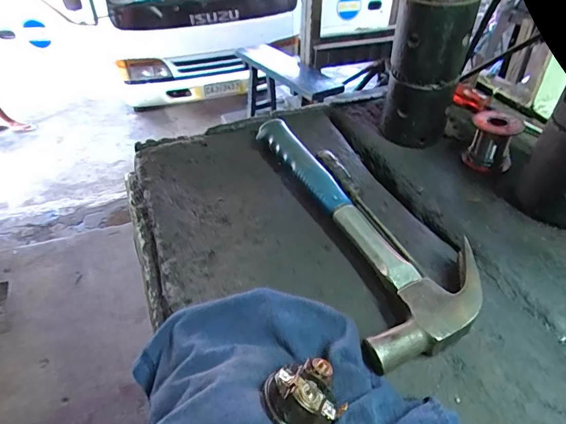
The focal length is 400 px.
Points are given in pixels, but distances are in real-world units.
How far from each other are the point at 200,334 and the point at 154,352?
0.051 m

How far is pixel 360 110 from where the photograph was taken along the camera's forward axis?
0.582m

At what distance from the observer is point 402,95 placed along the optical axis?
1.552 ft

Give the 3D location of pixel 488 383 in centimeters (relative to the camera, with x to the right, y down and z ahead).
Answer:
(14.5, 12.1, 28.2)

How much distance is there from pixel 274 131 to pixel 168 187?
0.144 m

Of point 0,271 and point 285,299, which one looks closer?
point 285,299

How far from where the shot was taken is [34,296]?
4.627ft

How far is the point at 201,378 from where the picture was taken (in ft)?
0.913

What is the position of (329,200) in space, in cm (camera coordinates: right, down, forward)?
(4.8, -1.2, 40.9)

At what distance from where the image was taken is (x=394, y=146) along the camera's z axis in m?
0.512

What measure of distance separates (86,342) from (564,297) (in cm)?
133.5

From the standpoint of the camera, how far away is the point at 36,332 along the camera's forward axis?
1287 millimetres

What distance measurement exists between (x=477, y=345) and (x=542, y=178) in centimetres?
18.7

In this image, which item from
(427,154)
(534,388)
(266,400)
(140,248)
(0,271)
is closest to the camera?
(266,400)

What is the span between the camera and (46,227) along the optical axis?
2.030m

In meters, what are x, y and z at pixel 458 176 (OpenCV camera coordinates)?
(0.202, -0.041, 0.460)

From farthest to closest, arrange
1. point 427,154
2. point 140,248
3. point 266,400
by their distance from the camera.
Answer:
1. point 427,154
2. point 140,248
3. point 266,400

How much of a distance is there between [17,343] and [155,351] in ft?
3.994

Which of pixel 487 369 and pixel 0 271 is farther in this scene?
pixel 0 271

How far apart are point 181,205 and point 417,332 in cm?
28.0

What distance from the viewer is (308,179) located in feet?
1.411

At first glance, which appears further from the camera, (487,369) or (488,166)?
(488,166)

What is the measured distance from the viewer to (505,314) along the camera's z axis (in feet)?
1.061
